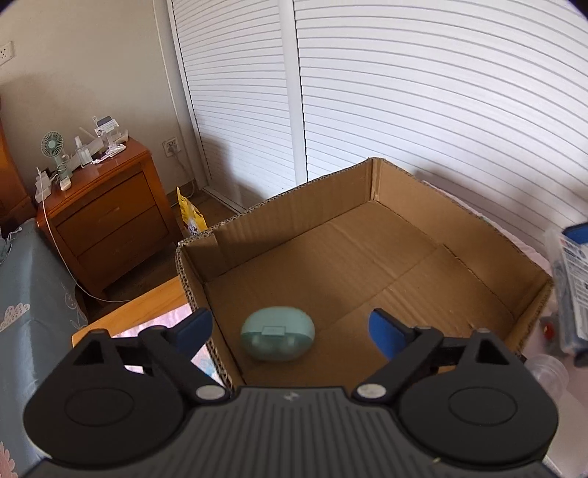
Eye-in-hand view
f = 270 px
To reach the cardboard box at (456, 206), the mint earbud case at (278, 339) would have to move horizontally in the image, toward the right.
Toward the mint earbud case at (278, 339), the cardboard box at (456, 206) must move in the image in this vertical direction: down.
